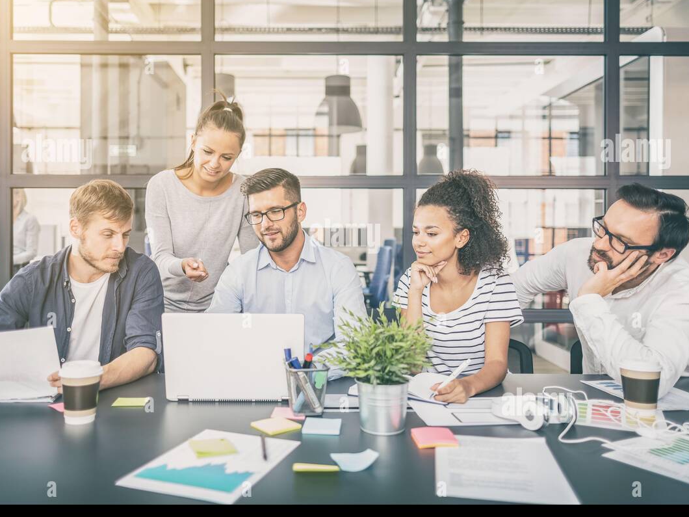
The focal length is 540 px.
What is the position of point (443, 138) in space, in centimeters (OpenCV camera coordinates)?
(78, -94, 427)

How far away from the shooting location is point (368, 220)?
5741 millimetres

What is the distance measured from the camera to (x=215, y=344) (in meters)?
1.48

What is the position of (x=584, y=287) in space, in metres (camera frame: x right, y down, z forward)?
(0.95, 0.11, 2.14)

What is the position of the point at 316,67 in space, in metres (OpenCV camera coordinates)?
(-0.46, -3.14, 8.95)

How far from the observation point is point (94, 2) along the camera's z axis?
4037mm

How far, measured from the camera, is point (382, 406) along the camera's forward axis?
1.25 meters

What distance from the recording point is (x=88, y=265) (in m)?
2.10

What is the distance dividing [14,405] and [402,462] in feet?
3.57

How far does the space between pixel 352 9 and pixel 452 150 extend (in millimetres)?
3280

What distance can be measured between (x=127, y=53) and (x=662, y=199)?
298cm

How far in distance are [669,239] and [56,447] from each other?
88.5 inches

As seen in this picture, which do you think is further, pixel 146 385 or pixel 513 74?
pixel 513 74

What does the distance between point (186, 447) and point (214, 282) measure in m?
1.68

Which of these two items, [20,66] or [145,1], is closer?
[20,66]

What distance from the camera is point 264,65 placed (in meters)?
8.08

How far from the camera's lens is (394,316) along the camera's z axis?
3244 millimetres

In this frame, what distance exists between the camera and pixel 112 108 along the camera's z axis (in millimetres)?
4456

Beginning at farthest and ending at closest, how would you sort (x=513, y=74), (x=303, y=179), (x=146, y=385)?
(x=513, y=74), (x=303, y=179), (x=146, y=385)

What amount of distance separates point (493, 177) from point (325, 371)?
7.51 ft

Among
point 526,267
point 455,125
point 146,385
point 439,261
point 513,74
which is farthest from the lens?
point 513,74

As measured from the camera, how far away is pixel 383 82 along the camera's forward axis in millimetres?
5984
